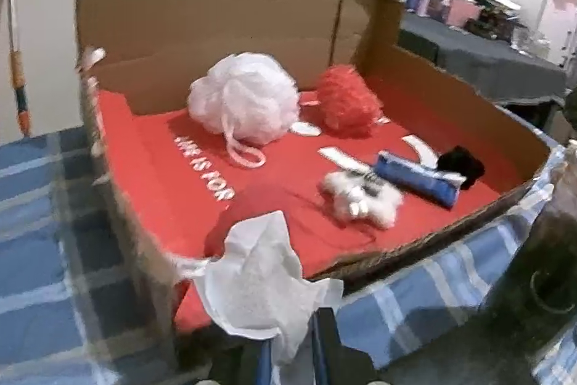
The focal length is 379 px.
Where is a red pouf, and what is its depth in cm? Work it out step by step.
Position in the image: (345, 100)
Edge pixels: (321, 74), (368, 136)
Size in the image = √((368 − 321)² + (136 − 74)²) = 78 px
Real size ≈ 7.8 cm
Depth = focal length × real size ÷ size in the image = 379 × 7.8 ÷ 78 = 37.9 cm
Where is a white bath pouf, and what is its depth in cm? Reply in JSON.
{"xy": [243, 98], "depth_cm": 28.9}
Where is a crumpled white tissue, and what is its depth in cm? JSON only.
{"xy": [260, 281], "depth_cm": 11.8}
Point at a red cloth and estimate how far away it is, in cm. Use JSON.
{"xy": [167, 164], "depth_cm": 28.2}
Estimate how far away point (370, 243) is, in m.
0.244
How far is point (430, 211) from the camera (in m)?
0.290
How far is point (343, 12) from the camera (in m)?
0.385
